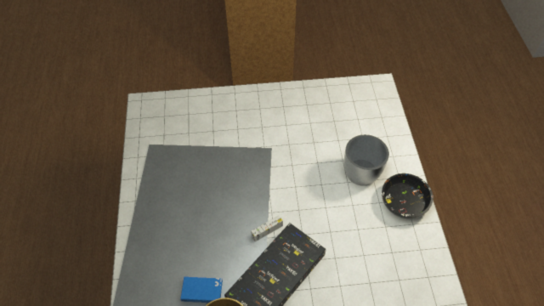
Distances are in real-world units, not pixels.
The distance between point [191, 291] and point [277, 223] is 19 cm.
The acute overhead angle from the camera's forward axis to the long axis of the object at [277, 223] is 58 degrees.
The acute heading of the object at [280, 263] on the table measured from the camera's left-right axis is 50 degrees.
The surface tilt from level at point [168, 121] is 0 degrees.
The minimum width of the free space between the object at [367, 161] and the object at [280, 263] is 15 cm.
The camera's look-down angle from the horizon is 54 degrees.
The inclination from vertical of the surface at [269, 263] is 90 degrees.
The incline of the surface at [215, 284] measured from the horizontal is 0 degrees.
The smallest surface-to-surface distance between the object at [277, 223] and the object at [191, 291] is 9 cm.
